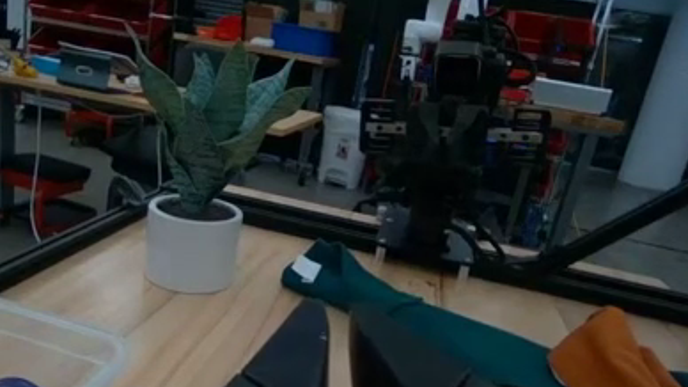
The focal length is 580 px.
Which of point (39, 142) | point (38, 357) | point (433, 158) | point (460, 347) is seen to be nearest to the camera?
point (38, 357)

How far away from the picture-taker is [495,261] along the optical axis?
76.5 cm

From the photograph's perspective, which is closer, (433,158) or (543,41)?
(433,158)

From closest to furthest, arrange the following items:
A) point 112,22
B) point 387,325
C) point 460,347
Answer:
point 387,325 → point 460,347 → point 112,22

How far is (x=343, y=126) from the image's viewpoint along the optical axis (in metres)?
4.952

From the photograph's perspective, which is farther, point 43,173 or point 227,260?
point 43,173

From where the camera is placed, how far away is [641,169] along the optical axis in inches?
212.46

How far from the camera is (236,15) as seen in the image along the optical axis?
4.934 metres

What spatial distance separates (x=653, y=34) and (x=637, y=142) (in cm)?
92.0

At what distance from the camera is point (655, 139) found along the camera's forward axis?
5365 millimetres

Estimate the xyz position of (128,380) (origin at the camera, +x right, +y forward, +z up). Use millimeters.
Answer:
(-158, 398, -137)

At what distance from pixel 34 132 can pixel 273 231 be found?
11.125 feet

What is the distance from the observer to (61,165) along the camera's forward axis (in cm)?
296.4

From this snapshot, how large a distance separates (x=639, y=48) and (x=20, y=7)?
5.335 m

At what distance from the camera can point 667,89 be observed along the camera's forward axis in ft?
17.371

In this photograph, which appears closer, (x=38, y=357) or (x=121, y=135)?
(x=38, y=357)

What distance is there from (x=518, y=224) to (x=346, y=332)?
2.913m

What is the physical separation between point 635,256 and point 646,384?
366.6cm

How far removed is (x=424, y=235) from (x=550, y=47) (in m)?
3.255

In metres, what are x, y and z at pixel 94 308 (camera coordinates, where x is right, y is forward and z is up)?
(-0.224, 0.491, -0.103)

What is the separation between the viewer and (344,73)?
4.992m

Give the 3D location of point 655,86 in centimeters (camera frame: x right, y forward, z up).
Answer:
(268.1, 532.0, 91.8)

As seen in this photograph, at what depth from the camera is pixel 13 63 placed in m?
2.495
